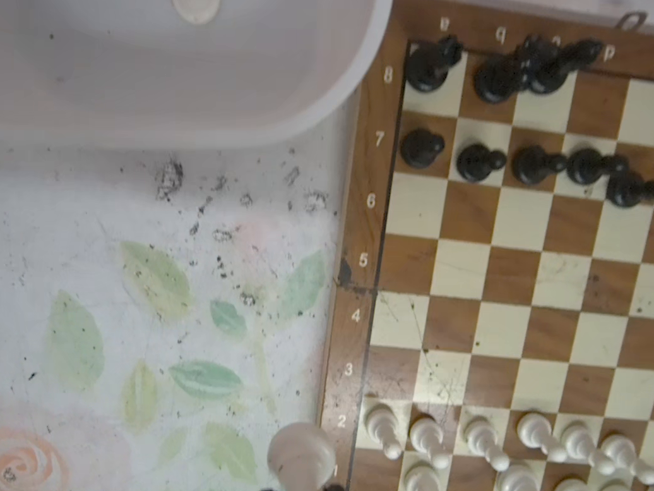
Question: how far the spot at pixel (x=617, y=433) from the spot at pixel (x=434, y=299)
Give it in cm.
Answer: 12.4

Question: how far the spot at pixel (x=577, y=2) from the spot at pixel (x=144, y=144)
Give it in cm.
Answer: 20.7

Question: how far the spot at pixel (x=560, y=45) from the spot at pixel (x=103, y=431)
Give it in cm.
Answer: 27.8

